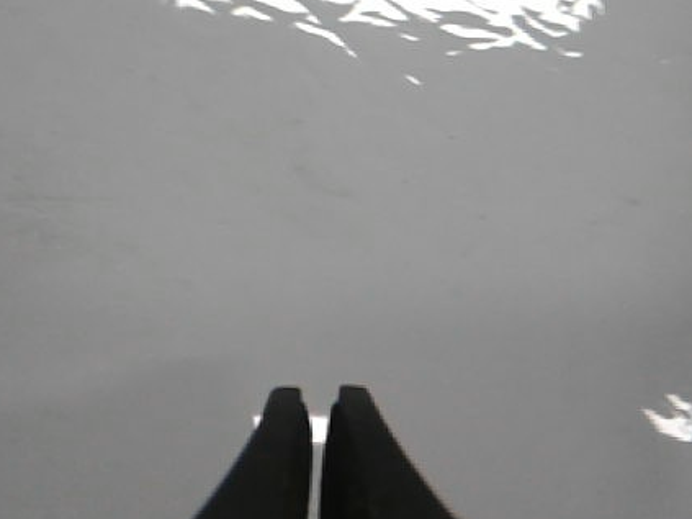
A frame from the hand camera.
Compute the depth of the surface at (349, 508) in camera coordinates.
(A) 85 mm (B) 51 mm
(A) 85 mm
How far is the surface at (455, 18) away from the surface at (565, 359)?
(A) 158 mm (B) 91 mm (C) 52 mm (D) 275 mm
(B) 91 mm
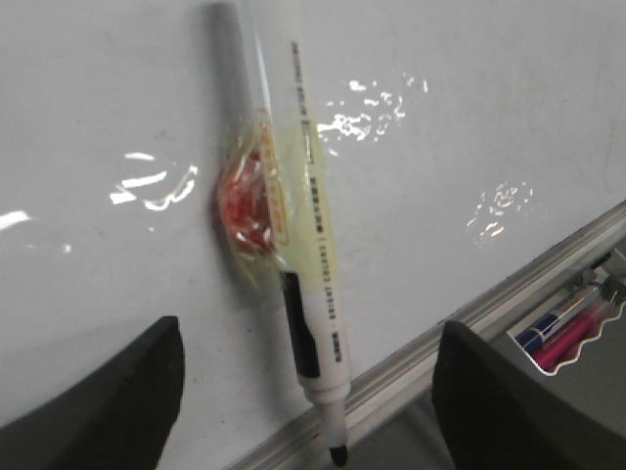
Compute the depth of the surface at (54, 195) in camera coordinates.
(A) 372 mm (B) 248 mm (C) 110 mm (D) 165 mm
(C) 110 mm
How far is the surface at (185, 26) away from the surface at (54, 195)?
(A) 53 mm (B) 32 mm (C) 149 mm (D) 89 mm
(A) 53 mm
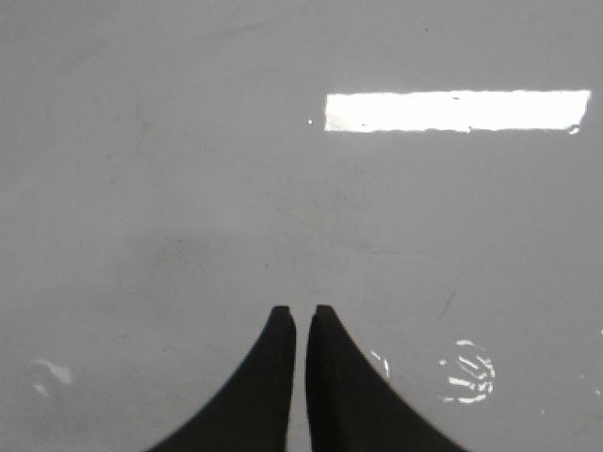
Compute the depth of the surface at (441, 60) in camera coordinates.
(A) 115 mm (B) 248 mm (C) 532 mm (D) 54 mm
(B) 248 mm
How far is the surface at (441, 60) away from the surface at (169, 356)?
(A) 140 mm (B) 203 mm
(B) 203 mm
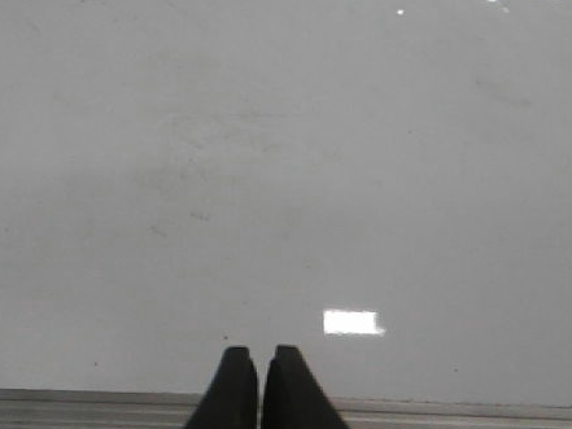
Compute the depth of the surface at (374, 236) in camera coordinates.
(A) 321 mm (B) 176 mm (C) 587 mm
(B) 176 mm
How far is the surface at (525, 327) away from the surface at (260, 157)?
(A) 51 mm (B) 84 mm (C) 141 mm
(B) 84 mm
